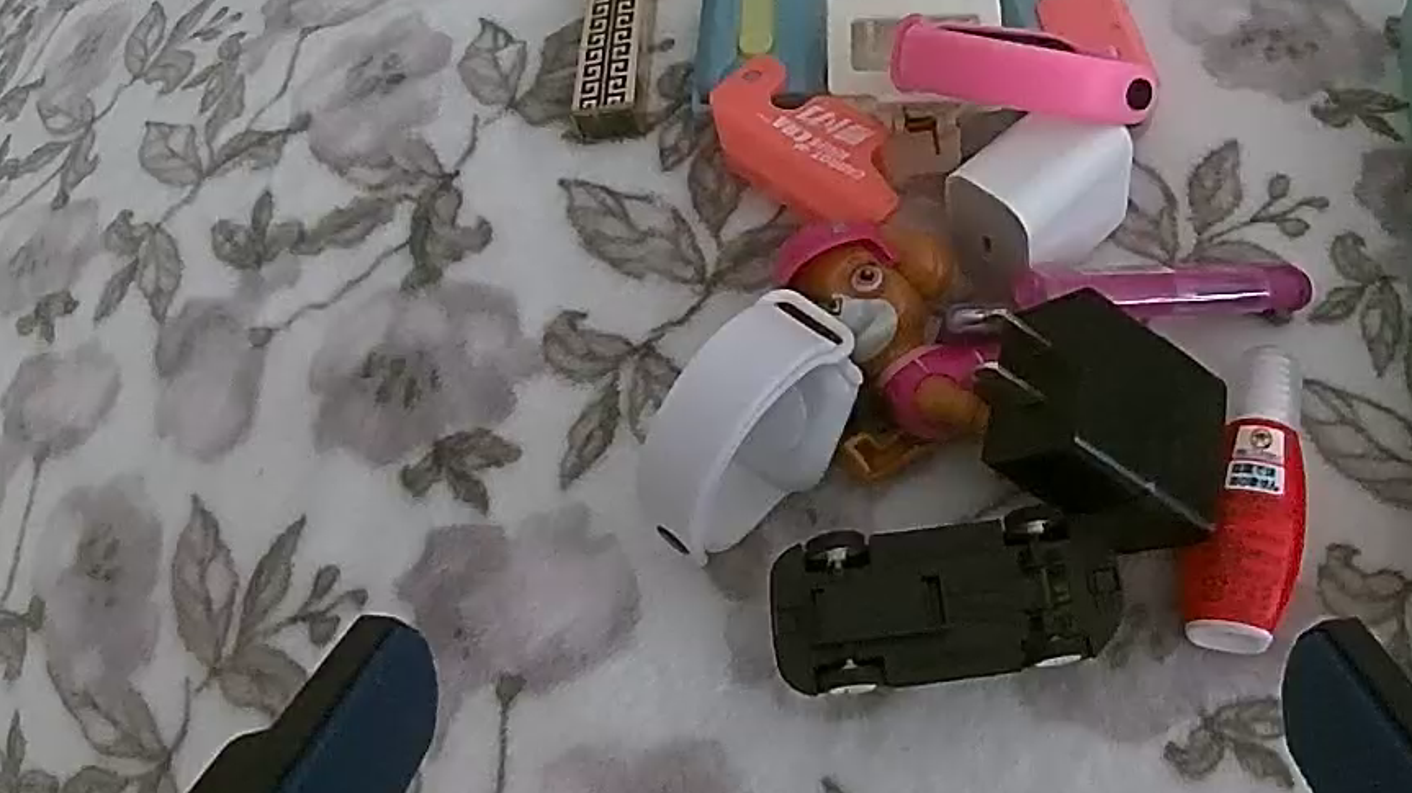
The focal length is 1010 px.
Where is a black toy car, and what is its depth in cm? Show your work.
Pixel: (1025, 591)
Endpoints: (772, 621), (1118, 576)
Apparent size = sqrt((1118 - 772)**2 + (621 - 576)**2) = 349 px
Real size ~ 7.4 cm
Distance = focal length * real size / apparent size = 1010 * 7.4 / 349 = 21.4 cm
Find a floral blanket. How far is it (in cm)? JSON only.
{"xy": [206, 303], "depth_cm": 28.4}
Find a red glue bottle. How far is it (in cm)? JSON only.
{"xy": [1234, 584], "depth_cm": 20.4}
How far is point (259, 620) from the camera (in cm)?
23.3
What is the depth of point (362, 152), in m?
0.309
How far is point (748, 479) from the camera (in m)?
0.232
